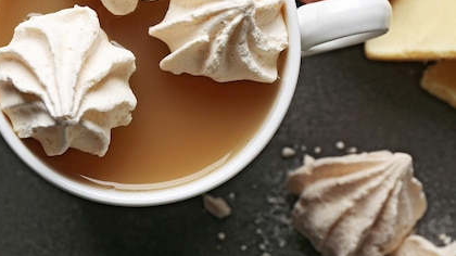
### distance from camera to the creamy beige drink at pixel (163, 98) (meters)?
~0.332 m

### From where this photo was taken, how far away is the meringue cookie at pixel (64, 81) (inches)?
~12.6 in

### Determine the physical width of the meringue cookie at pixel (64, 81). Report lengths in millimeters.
~39 mm

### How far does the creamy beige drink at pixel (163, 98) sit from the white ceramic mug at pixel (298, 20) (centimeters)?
~4.0 cm

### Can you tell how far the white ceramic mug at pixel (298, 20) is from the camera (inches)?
~13.0 in

